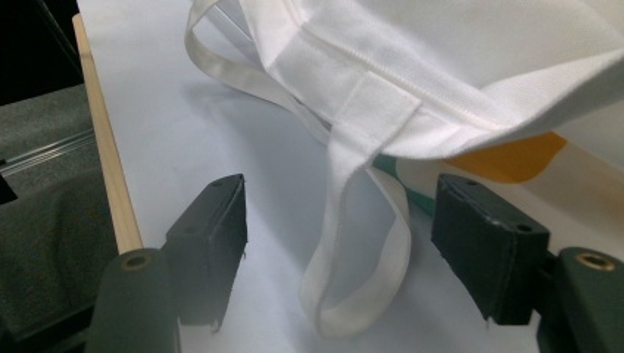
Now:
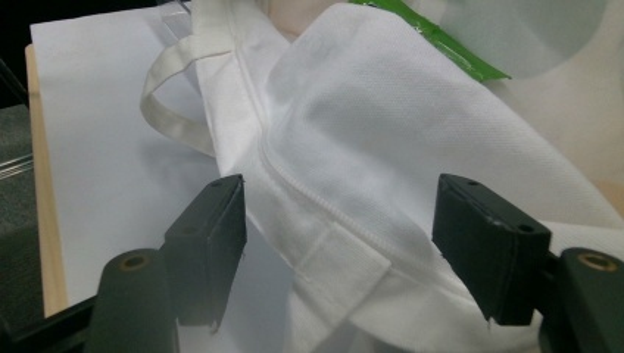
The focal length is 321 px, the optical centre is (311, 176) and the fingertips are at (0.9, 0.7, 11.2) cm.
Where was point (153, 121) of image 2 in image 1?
[195, 59]
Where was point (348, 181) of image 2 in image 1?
[380, 35]
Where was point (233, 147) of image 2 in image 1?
[274, 47]
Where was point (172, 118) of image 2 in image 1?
[213, 58]
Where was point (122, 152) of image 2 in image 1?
[168, 93]
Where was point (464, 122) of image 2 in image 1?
out of view
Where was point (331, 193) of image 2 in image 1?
[366, 46]
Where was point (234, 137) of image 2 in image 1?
[275, 39]
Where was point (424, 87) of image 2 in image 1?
out of view
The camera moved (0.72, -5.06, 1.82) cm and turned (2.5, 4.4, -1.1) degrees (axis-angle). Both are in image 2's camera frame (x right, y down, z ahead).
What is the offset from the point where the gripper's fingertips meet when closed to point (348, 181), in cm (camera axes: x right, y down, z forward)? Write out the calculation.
Match in image 1: (380, 35)
Lens distortion: small
Corrected for the turn = (380, 35) rotated by (-2.5, -4.4, 1.1) degrees = (356, 54)
Parallax in y = 54 - 181 = -127 px
Pixels from centre = 54 - 176 = -122 px
Depth = (focal length * move down - pixels from centre * move ahead) / parallax = (321 * (-5.06) - (-122) * 1.82) / (-127) = (-1624.26 - (-222.04)) / (-127) = -1402.22 / (-127) = 11.0 cm
Right of the camera = (x - centre x) * depth / focal length = (348 - 311) * 11.0 / 321 = 1.3 cm
Down from the camera = (y - centre y) * depth / focal length = (181 - 176) * 11.0 / 321 = 0.2 cm
From the fingertips = (right, down, depth) - fingertips = (1.3, 0.2, 11.0) - (0.9, 0.7, 11.2) = (0.4, -0.5, -0.2) cm
Between the fingers? yes
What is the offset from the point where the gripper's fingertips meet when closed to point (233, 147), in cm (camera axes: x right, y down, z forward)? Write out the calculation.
Match in image 1: (274, 47)
Lens distortion: small
Corrected for the turn = (274, 47) rotated by (-2.5, -4.4, 1.1) degrees = (252, 61)
Parallax in y = 61 - 147 = -86 px
Pixels from centre = 61 - 176 = -115 px
Depth = (focal length * move down - pixels from centre * move ahead) / parallax = (321 * (-5.06) - (-115) * 1.82) / (-86) = (-1624.26 - (-209.3)) / (-86) = -1414.96 / (-86) = 16.5 cm
Right of the camera = (x - centre x) * depth / focal length = (233 - 311) * 16.5 / 321 = -4.0 cm
Down from the camera = (y - centre y) * depth / focal length = (147 - 176) * 16.5 / 321 = -1.5 cm
From the fingertips = (right, down, depth) - fingertips = (-4.0, -1.5, 16.5) - (0.9, 0.7, 11.2) = (-4.9, -2.2, 5.3) cm
Between the fingers? no
